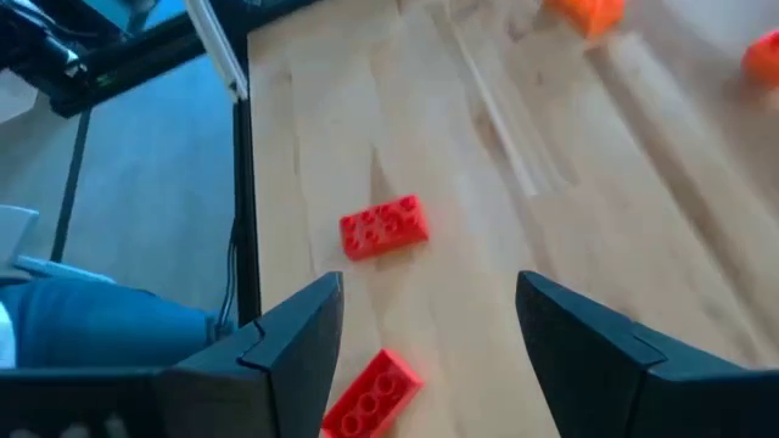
- What's the sideways correction so the jaws line up with the red block near (385, 226) (cm)?
= left 2.0
- distance left right from fingers to the small orange block near (761, 56) (cm)?
= right 23.7
- Would the small orange block near (761, 56) remain out ahead of the end effector after it moves 9cm forward? Write 1 for yes and 0 for no.
= 1
- I need the approach-axis distance from the fingertips to the red block near (385, 226). (Unit: cm) Number only.
= 17.4
- In the gripper's own coordinates, how far up or down is the small orange block near (761, 56) from its approach axis (cm)?
= up 6.6
